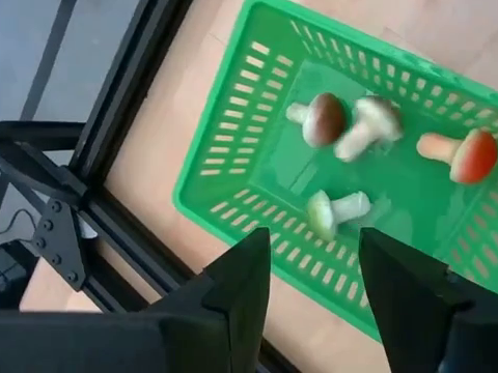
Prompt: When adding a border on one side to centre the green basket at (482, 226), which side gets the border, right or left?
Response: right

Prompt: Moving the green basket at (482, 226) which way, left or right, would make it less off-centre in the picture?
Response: left

